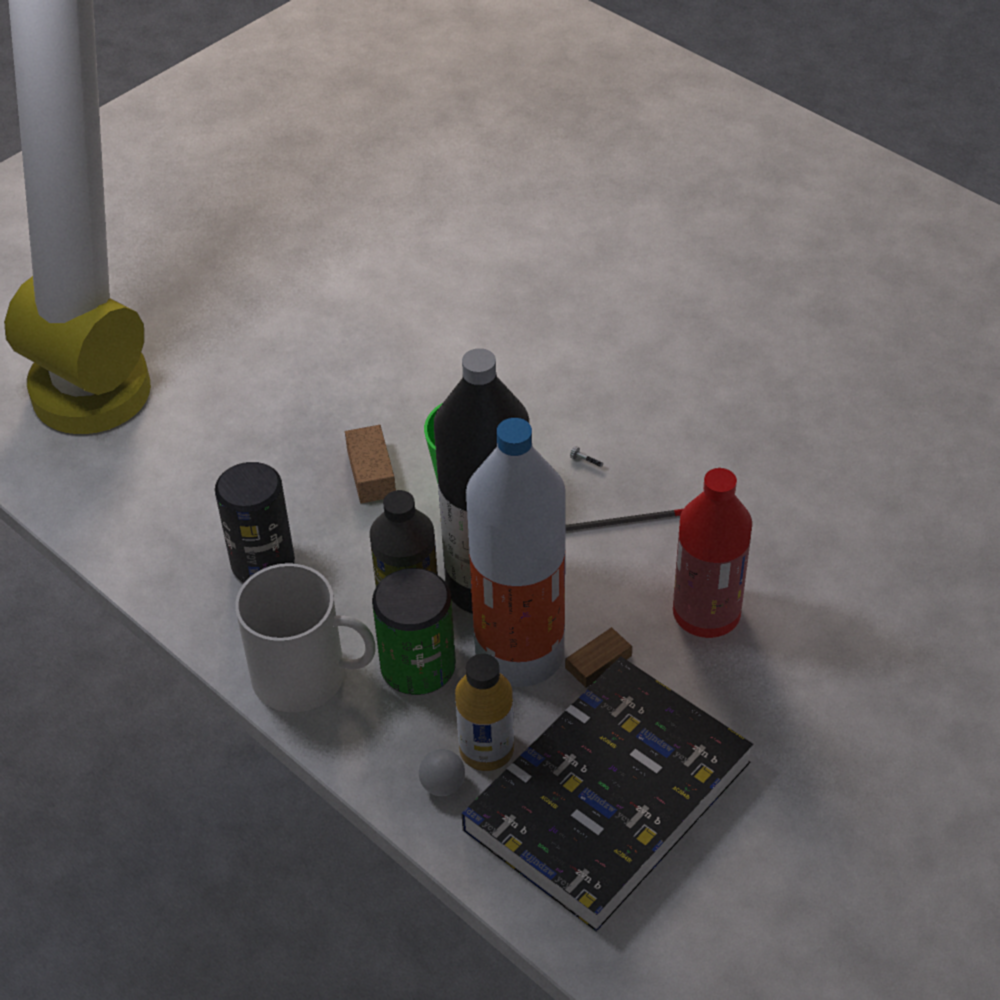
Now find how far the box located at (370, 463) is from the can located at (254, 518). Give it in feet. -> 0.6 feet
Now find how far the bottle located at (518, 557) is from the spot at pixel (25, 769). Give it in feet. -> 4.8 feet
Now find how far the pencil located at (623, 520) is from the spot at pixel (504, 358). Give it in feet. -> 0.9 feet
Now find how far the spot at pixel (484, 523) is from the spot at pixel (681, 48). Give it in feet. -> 3.6 feet
